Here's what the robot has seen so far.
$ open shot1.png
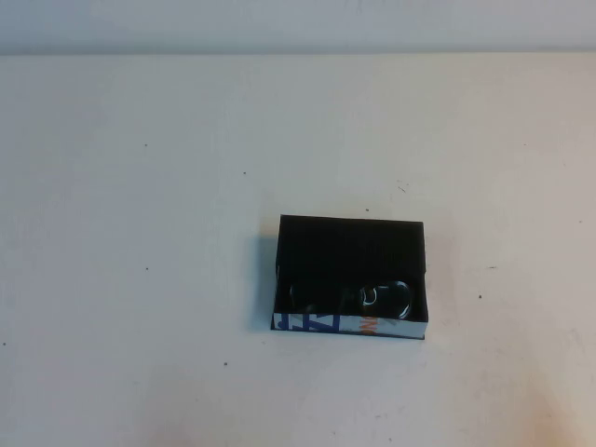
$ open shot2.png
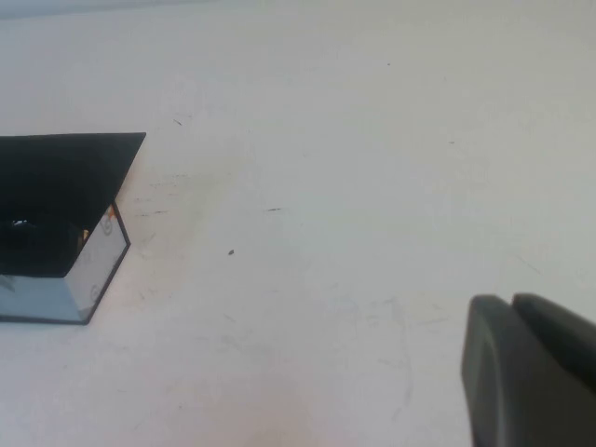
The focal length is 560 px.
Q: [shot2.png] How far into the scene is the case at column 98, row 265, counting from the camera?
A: 32.0 cm
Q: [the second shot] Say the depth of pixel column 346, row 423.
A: 24.5 cm
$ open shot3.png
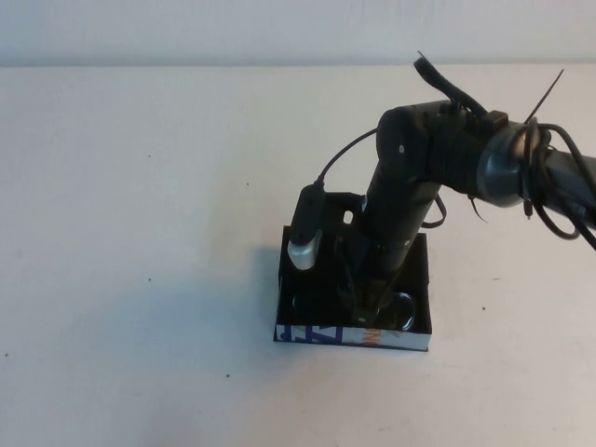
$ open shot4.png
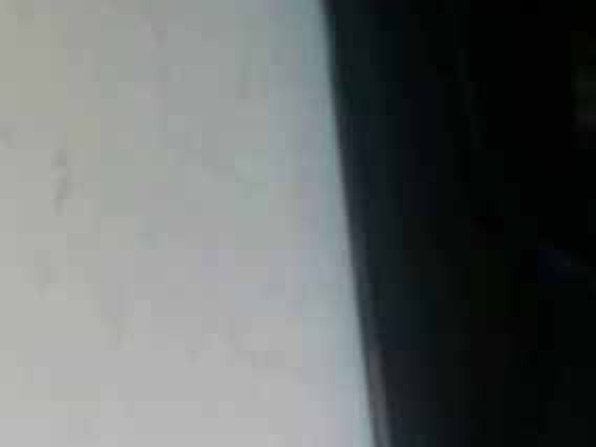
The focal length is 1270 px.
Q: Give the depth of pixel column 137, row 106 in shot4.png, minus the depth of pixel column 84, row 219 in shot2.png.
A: -18.7 cm
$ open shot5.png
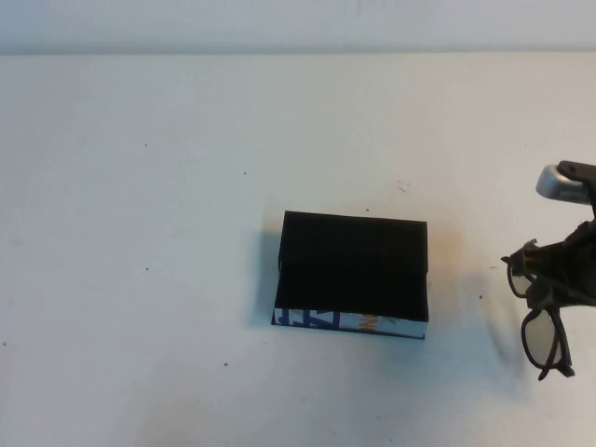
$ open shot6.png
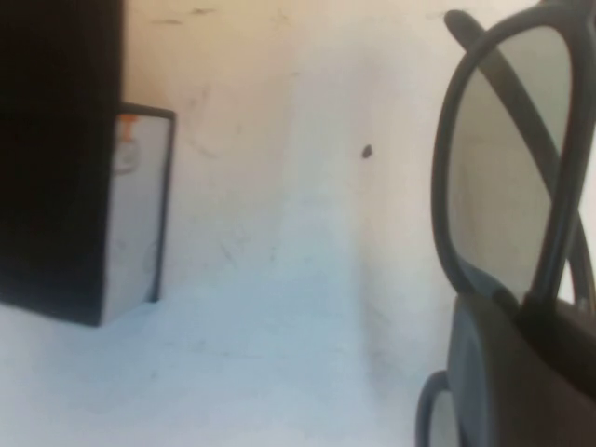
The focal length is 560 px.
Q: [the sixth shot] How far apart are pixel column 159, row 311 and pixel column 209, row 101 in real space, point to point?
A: 7.4 cm
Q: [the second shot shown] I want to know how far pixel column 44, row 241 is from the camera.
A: 30.9 cm
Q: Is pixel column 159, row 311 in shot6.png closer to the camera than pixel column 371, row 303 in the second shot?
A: Yes
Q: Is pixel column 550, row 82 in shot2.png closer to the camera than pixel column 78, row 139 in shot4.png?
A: No
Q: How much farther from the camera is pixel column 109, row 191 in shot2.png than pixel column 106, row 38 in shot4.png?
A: 20.6 cm
